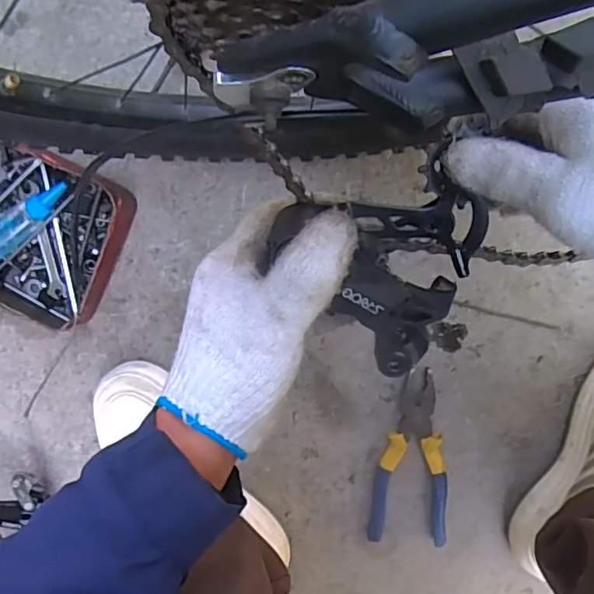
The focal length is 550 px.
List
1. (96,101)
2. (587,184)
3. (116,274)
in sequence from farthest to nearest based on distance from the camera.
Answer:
(116,274) → (96,101) → (587,184)

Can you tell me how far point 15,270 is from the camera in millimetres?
576

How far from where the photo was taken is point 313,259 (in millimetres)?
252

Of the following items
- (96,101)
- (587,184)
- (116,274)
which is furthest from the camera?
(116,274)

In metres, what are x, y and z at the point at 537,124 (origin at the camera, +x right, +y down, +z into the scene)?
(0.121, -0.087, 0.276)

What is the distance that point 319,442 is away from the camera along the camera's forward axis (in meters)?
0.597

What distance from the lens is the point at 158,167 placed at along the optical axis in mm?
560

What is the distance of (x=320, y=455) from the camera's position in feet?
1.962

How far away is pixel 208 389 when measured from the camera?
10.74 inches

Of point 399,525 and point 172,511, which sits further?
point 399,525

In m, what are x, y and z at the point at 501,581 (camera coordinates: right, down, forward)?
(0.222, 0.311, 0.599)

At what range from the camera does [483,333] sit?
571 mm

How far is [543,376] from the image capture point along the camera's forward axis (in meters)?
0.572

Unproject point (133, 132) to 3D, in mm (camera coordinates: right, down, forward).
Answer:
(-143, -144, 481)

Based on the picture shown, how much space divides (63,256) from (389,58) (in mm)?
474

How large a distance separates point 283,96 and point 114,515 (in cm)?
20.6

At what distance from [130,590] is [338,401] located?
1.146 feet

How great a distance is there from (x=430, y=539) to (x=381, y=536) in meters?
0.053

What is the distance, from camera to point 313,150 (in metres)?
0.533

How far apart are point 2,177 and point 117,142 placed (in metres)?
0.159

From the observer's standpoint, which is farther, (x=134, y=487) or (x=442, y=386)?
(x=442, y=386)

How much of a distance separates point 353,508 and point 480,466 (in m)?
0.144

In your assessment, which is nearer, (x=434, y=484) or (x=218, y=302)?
(x=218, y=302)
